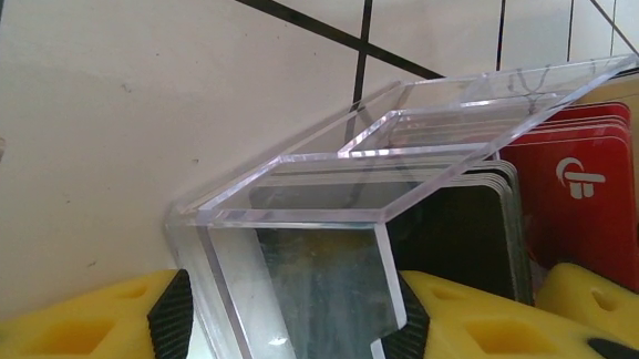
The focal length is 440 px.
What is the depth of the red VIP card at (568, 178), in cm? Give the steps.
True size ≈ 3.2 cm
Opposite edges: (564, 128), (576, 262)
Apparent size = √((576 - 564)² + (262 - 128)²) = 135 px
Depth = focal length × true size / apparent size = 440 × 3.2 / 135 = 10.4 cm
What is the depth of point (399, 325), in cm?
7.7
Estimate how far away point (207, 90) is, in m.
0.104
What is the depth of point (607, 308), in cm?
8.7
